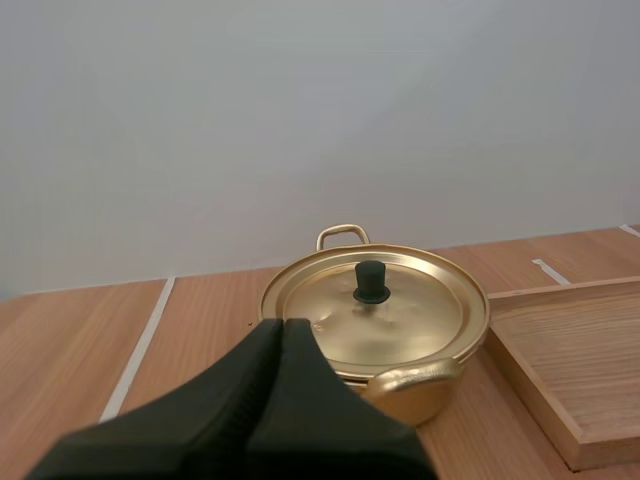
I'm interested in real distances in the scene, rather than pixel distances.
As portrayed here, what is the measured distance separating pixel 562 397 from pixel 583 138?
1.116ft

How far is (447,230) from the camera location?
0.51 m

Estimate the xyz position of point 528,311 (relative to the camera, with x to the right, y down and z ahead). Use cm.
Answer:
(19.1, 6.9, 36.7)

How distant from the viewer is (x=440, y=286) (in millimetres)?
309

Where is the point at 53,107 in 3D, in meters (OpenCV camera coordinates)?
(-0.278, -0.134, 0.392)

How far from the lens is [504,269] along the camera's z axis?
457 mm

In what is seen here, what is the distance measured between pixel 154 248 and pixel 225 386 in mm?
439

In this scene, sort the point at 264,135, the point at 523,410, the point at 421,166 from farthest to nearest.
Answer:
1. the point at 421,166
2. the point at 264,135
3. the point at 523,410

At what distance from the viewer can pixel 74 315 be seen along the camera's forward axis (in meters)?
0.43

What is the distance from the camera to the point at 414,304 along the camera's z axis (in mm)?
280

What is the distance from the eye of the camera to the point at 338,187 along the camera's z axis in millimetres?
464

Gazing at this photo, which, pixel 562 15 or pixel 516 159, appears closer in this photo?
pixel 562 15

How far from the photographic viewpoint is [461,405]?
28.6 centimetres

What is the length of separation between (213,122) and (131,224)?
6.22 inches

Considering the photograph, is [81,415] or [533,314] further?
[533,314]

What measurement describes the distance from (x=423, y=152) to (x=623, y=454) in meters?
0.33

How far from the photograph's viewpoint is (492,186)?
19.12 inches
